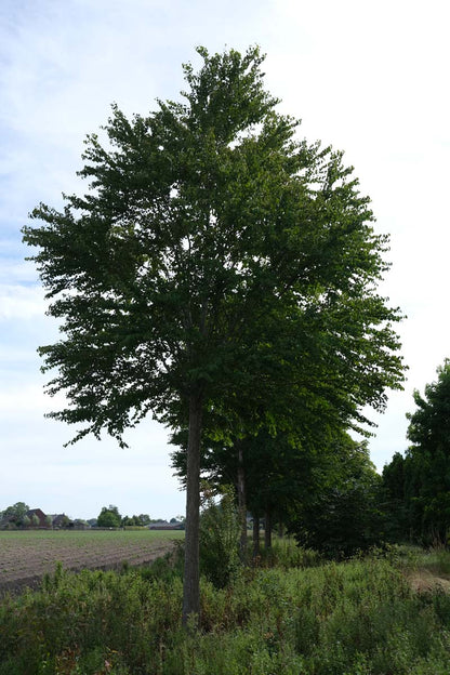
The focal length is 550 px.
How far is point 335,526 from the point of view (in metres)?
22.9

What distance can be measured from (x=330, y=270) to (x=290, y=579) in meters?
8.15

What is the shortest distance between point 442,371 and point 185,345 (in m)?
20.0

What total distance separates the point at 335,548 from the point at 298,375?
13588mm

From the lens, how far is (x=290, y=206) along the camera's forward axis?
11.6 m

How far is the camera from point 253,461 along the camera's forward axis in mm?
25938

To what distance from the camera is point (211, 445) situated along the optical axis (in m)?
25.7

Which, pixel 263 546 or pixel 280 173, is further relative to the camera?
pixel 263 546

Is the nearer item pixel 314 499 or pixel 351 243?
pixel 351 243

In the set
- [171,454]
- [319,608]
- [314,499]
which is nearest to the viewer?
[319,608]

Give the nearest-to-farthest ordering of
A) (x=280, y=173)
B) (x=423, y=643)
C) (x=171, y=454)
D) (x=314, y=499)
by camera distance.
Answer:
(x=423, y=643) → (x=280, y=173) → (x=314, y=499) → (x=171, y=454)

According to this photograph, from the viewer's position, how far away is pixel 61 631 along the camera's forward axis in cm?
944

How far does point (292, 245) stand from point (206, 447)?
16.6 m

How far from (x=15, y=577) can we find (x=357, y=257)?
21.3 meters

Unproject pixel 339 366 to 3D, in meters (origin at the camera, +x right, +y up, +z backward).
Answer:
(2.46, -0.62, -11.93)

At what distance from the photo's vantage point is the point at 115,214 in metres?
13.4

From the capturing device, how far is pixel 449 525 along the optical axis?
26984mm

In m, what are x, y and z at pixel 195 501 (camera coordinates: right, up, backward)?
(-0.65, -3.60, -12.15)

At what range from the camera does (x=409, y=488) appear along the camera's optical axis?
112 feet

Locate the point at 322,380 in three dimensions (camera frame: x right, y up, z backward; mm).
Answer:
(2175, -949, -12289)

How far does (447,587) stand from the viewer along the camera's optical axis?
13.0m

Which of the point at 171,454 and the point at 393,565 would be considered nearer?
the point at 393,565

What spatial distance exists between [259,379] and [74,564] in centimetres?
2432
